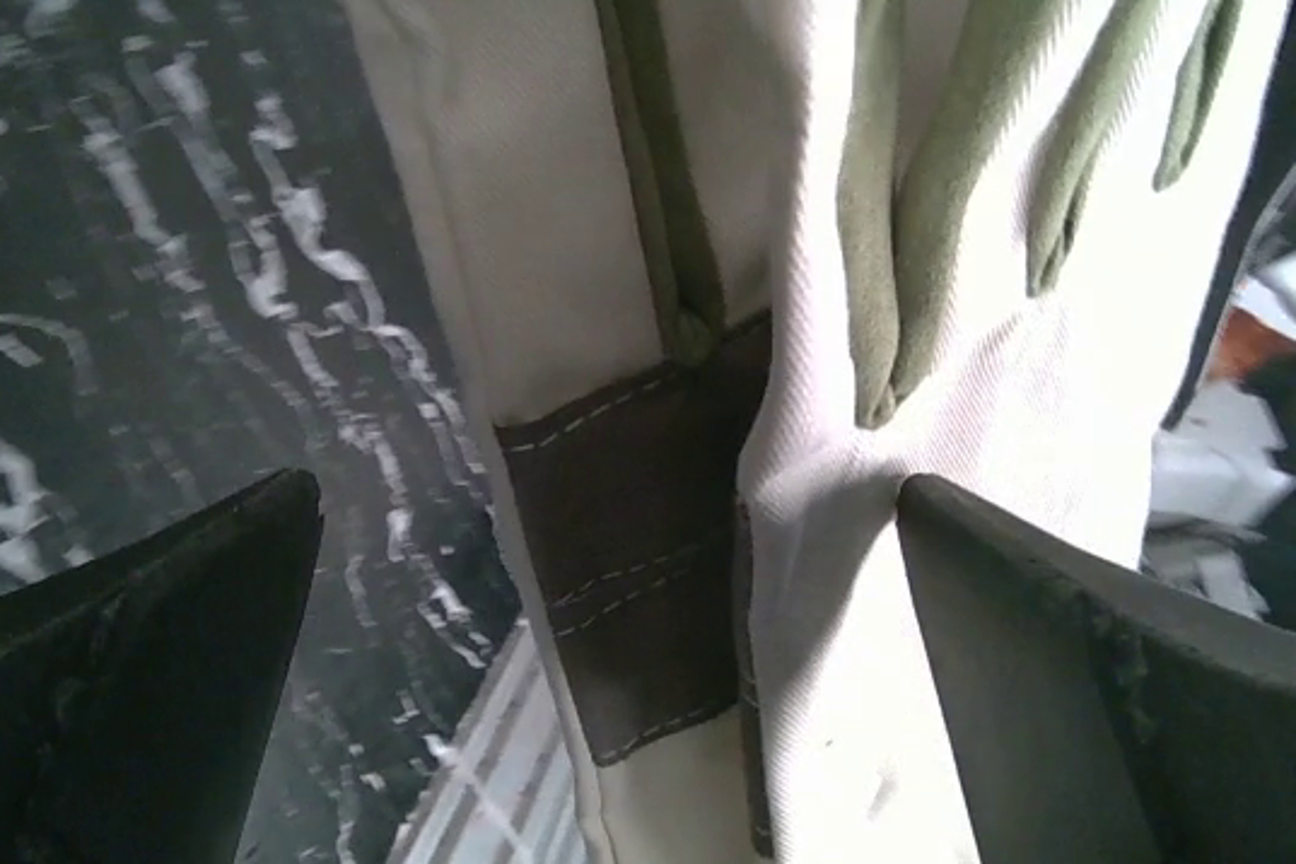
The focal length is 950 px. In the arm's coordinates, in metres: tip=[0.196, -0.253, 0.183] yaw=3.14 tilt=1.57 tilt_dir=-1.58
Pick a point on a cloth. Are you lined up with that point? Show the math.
Cloth: pixel (819, 114)
Going straight down, the gripper lands at: (606, 493)
Error right in the picture ≈ -0.050 m, ignoring height (the point only appears right of the landing spot because of the viewpoint)
Error up in the picture ≈ 0.001 m
Picture right, in the arm's axes = (cos(yaw), sin(yaw)) = (cos(3.14), sin(3.14)) = (-1.000, 0.002)
Picture up, in the arm's axes = (-sin(yaw), cos(yaw)) = (-0.002, -1.000)
Move = error right × picture right + error up × picture up = -0.050 × (-1.000, 0.002) + 0.001 × (-0.002, -1.000) = (0.050, -0.001) m
Target = tip + move = (0.196, -0.253) + (0.050, -0.001) = (0.246, -0.254) m
Distance to move = √(0.050² + (-0.001)²) = 0.050 m
Lined up (within 0.02 m)? 0.050 ≥ 0.02, so no
